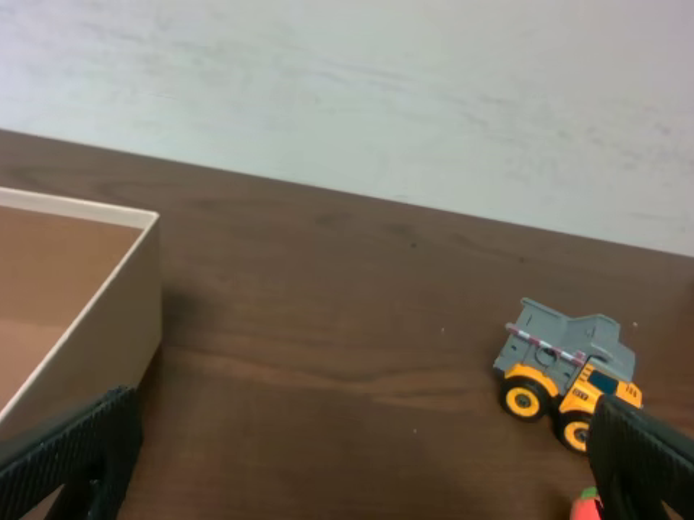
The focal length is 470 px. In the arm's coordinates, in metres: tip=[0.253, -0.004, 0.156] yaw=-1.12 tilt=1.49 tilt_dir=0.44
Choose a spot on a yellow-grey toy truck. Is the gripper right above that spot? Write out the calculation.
Yellow-grey toy truck: at (570, 371)
Where the gripper would land: below the picture
Error right in the picture ≈ 0.160 m
Error up in the picture ≈ 0.168 m
Picture right, in the arm's axes = (cos(yaw), sin(yaw)) = (cos(-1.12), sin(-1.12)) = (0.436, -0.900)
Picture up, in the arm's axes = (-sin(yaw), cos(yaw)) = (0.900, 0.436)
Move = error right × picture right + error up × picture up = 0.160 × (0.436, -0.900) + 0.168 × (0.900, 0.436) = (0.221, -0.071) m
Goal = tip + move = (0.253, -0.004) + (0.221, -0.071) = (0.474, -0.075) m
Distance to move = √(0.221² + (-0.071)²) = 0.232 m
Lined up (within 0.02 m)? 0.232 ≥ 0.02, so no
